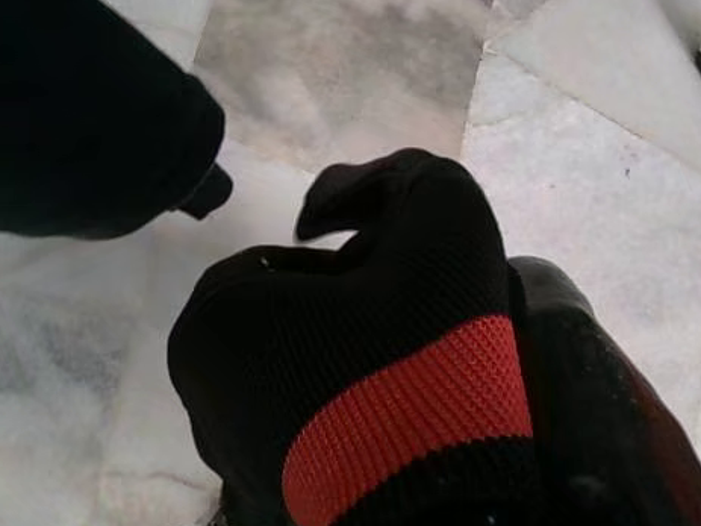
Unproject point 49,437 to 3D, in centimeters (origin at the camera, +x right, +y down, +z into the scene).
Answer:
(-27.5, 15.9, 57.5)

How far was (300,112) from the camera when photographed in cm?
63.2

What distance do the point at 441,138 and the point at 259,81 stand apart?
19.9cm

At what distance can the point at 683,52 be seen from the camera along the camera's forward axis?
0.69m

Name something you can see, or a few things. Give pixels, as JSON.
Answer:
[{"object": "red band", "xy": [411, 403]}]

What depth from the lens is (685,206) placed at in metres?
0.66

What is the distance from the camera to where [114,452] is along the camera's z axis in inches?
22.74

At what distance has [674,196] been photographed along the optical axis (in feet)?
2.17

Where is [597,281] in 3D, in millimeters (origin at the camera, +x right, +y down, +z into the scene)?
(268, 19, 643)

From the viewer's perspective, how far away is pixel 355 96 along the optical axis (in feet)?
2.10

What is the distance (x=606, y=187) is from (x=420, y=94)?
0.755ft

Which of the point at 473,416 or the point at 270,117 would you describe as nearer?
the point at 473,416

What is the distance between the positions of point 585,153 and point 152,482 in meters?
0.56

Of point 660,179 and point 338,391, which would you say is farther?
point 660,179

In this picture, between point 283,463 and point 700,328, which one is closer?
point 283,463

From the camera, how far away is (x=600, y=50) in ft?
2.21

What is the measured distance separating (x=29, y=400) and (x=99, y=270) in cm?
13.3

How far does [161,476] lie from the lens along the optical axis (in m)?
0.58
